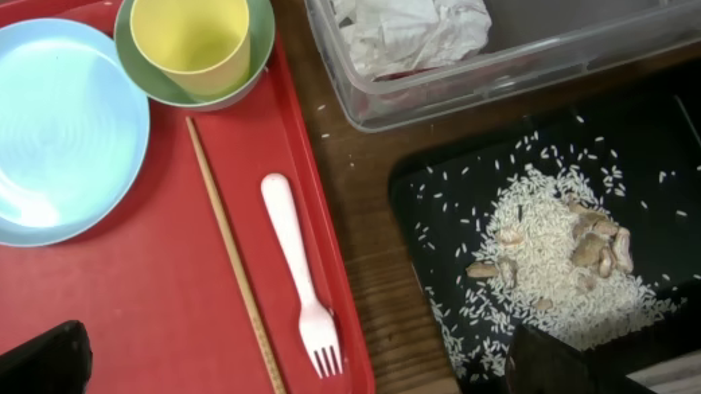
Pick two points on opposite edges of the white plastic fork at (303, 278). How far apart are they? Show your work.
True size ≈ 15.7 cm
Edge pixels: (275, 174), (330, 376)
Size in pixels = √((330 − 275)² + (376 − 174)²) = 209 px
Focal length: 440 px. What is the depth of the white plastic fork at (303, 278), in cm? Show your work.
Depth = focal length × true size ÷ size in pixels = 440 × 15.7 ÷ 209 = 33.1 cm
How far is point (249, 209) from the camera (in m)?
0.34
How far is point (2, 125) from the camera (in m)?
0.36
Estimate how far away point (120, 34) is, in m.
0.29
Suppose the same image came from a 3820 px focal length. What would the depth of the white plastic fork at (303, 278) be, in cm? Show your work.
Depth = focal length × true size ÷ size in pixels = 3820 × 15.7 ÷ 209 = 287.0 cm
